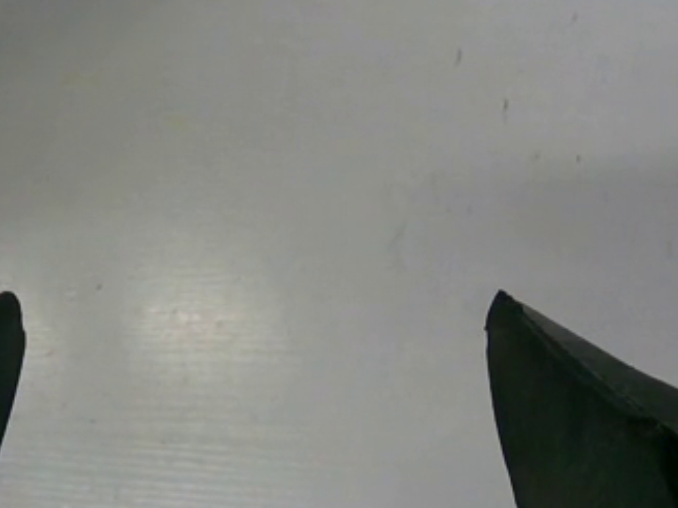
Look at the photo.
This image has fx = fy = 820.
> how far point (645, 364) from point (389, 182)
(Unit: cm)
About 14.6 centimetres.
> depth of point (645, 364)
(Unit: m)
About 0.383 metres.
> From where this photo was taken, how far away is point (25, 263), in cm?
About 42.1 centimetres.
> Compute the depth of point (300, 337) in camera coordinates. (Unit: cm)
About 40.0 centimetres.
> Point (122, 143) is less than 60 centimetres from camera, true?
Yes.
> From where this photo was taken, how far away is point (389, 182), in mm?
About 412 millimetres.
